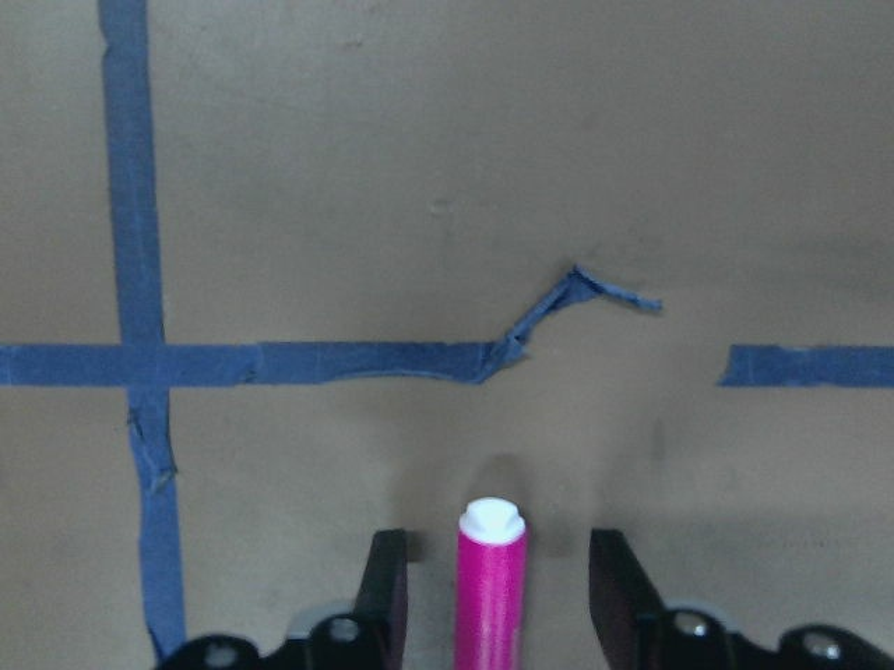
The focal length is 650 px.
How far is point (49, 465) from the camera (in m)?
0.15
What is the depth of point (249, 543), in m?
0.16
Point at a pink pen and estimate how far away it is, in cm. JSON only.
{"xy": [492, 547], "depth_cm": 14.6}
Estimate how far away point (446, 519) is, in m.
0.16
